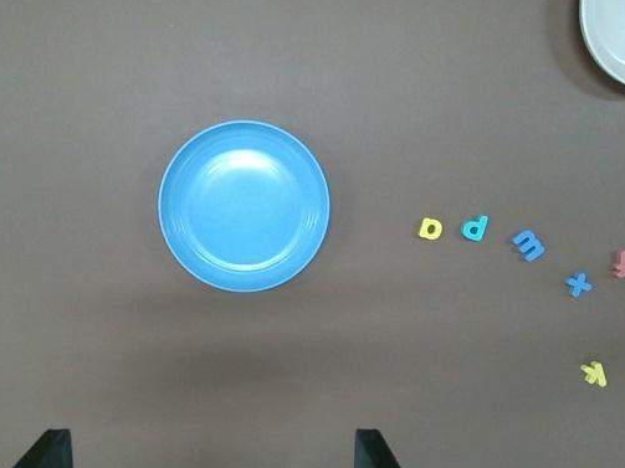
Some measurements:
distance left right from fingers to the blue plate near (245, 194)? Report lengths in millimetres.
10 mm right
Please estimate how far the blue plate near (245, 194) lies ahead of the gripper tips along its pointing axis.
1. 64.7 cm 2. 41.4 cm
2.
